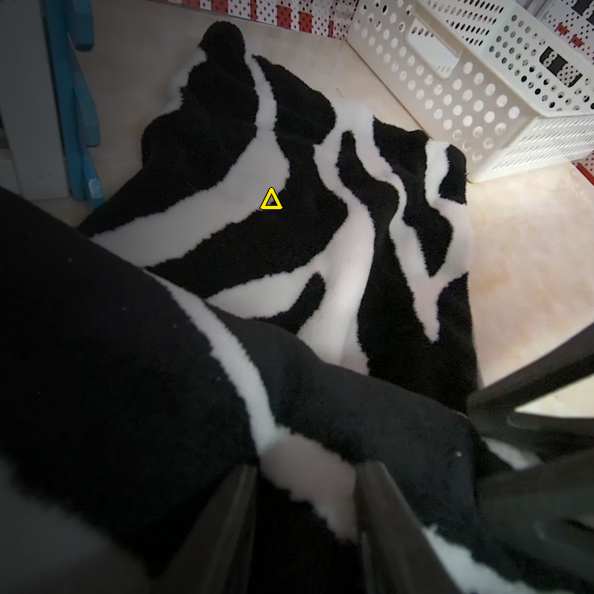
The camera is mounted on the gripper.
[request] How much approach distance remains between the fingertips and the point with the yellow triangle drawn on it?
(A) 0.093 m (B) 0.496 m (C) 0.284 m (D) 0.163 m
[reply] (D)
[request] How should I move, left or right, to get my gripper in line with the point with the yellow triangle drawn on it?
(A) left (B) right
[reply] (A)
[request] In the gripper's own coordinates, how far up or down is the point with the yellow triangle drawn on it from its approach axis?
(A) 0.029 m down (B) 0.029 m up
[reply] (B)
